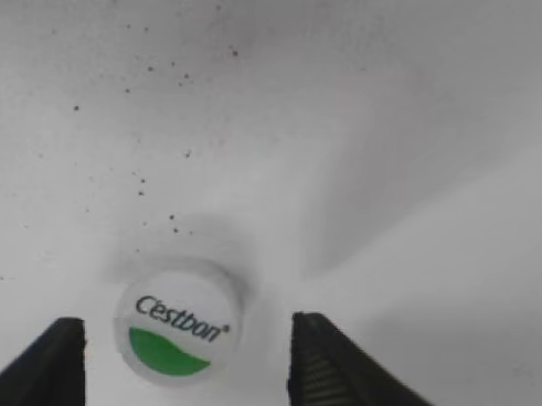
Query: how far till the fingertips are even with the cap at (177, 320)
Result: 0.5 in
